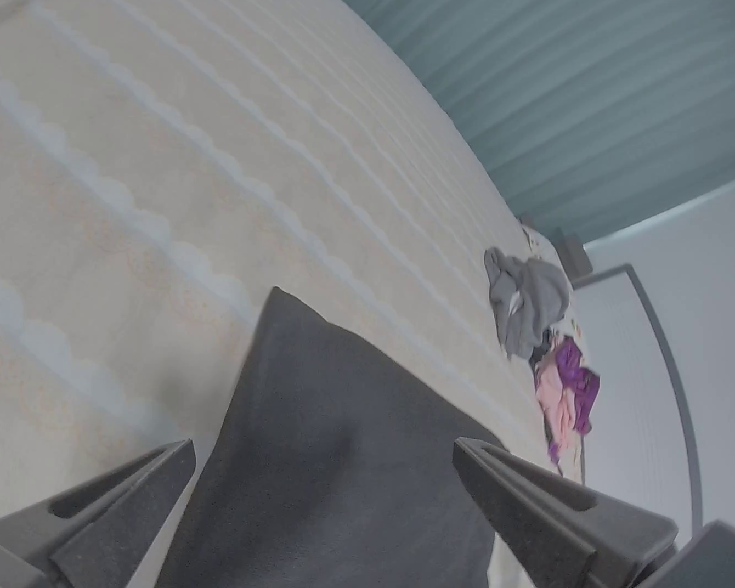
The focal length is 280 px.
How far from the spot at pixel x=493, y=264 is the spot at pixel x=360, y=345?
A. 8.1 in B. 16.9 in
B. 16.9 in
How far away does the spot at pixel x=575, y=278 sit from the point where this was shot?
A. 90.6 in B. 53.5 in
B. 53.5 in
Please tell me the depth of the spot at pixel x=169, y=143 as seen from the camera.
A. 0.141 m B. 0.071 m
A. 0.141 m
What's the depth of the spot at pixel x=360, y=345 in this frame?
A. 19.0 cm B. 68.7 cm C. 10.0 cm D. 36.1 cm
A. 19.0 cm
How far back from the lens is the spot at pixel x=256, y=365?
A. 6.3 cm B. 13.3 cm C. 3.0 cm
B. 13.3 cm
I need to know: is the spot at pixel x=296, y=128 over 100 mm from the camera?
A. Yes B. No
A. Yes
